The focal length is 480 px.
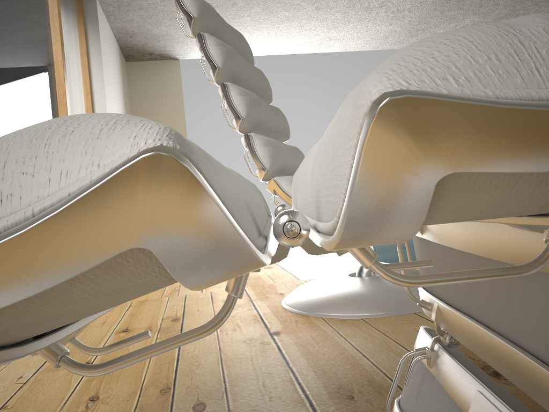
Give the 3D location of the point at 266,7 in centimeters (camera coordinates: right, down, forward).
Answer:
(-9, -204, 526)

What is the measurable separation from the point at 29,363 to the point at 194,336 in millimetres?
1116

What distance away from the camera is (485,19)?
6.38 meters

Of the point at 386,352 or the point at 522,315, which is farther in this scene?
the point at 386,352

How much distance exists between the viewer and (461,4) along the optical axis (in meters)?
5.77

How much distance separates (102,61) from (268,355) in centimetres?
425

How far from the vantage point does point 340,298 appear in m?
1.32

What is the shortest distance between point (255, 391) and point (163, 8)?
4.91 m

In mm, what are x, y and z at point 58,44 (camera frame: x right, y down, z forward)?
(-1619, -1106, 3566)

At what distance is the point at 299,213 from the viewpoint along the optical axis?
0.25 meters

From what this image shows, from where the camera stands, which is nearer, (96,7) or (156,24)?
(96,7)

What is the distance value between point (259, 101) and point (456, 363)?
1.07 meters

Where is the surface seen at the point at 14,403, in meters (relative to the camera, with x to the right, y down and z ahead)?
(-0.49, 0.40, 0.89)

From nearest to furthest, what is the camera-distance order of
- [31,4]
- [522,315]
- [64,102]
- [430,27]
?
[522,315] → [31,4] → [64,102] → [430,27]

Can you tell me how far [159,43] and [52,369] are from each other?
5.60 metres

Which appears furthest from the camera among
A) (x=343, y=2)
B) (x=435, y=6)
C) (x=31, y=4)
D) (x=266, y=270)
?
(x=435, y=6)

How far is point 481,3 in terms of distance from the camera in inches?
228

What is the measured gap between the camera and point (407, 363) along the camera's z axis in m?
0.89

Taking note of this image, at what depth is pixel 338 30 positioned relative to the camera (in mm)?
6266

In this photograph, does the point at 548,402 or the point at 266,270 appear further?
the point at 266,270

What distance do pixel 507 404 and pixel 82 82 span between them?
179 inches

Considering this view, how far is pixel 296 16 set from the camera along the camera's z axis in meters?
5.63

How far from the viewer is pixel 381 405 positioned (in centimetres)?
73
